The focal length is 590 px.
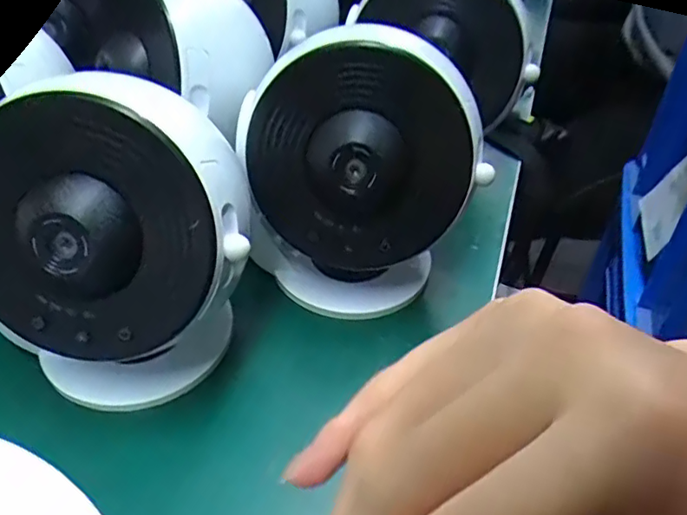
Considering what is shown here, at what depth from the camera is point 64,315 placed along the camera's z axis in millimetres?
218

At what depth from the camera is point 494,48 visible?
34.2cm

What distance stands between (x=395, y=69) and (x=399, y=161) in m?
0.037

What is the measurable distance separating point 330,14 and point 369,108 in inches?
6.70

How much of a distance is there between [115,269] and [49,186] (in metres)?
0.036

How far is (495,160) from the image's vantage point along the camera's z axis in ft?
1.284

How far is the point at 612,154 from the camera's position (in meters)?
0.692

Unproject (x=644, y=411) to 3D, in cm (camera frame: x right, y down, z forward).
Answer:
(4.2, 2.2, 8.3)

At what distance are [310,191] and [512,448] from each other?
180 millimetres

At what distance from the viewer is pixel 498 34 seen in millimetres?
335

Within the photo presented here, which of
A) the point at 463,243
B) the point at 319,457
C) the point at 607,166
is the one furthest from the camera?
the point at 607,166

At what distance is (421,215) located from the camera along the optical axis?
25.8 centimetres

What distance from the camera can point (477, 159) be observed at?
0.821 feet

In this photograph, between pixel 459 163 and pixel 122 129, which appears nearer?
pixel 122 129

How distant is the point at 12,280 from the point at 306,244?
0.119 metres

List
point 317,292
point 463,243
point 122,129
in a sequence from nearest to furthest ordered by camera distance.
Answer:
point 122,129 → point 317,292 → point 463,243

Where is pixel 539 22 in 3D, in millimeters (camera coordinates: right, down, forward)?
(167, -201, 501)

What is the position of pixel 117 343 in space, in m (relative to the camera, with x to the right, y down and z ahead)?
(-0.085, 0.032, 0.220)

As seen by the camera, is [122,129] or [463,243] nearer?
[122,129]

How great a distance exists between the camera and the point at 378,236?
26.2 cm

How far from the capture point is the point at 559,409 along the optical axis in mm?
92

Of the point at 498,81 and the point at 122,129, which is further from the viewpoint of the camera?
the point at 498,81
